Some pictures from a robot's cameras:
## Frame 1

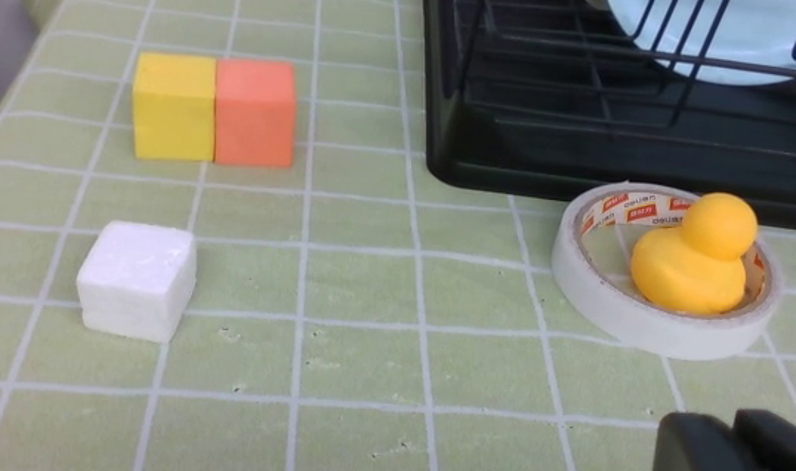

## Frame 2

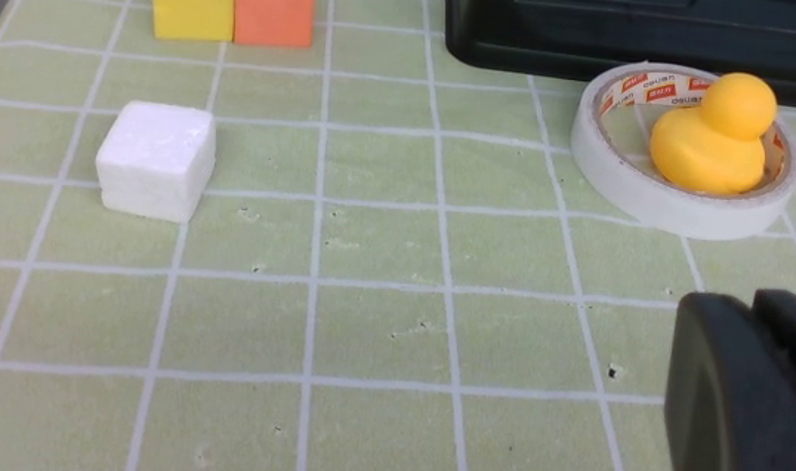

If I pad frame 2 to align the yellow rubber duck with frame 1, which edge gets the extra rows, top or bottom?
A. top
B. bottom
A
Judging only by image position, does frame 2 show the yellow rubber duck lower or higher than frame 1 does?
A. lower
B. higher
B
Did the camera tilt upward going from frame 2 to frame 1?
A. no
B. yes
B
